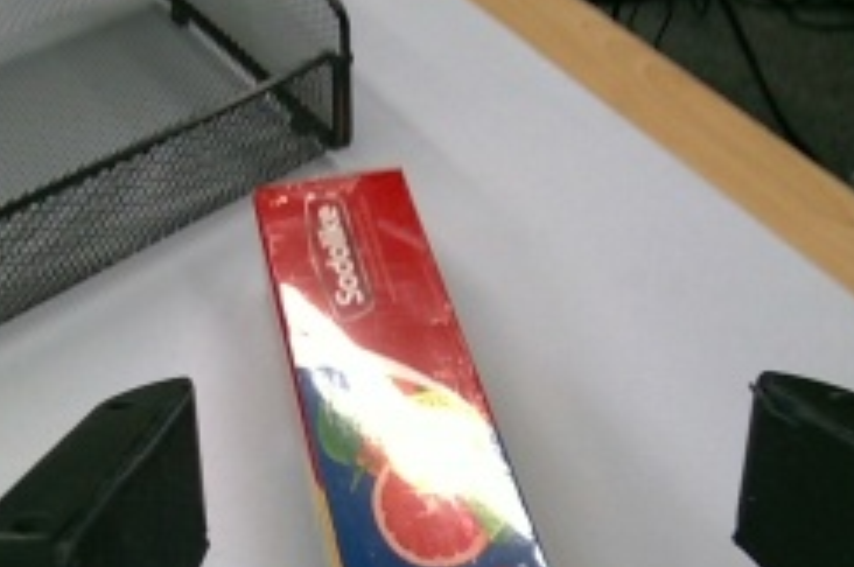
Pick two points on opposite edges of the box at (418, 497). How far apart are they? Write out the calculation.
Physical span ≈ 4.9 cm
Edges: (331, 531), (505, 465)
Span in the image = √((505 − 331)² + (531 − 465)²) = 186 px
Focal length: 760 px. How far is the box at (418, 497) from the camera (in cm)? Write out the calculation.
Distance from the camera = focal length × physical span ÷ span in the image = 760 × 4.9 ÷ 186 = 20.0 cm
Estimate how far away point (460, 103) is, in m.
0.363
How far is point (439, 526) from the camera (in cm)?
19.6
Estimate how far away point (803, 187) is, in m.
0.368
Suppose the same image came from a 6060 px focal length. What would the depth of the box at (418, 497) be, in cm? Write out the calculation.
Distance from the camera = focal length × physical span ÷ span in the image = 6060 × 4.9 ÷ 186 = 159.6 cm
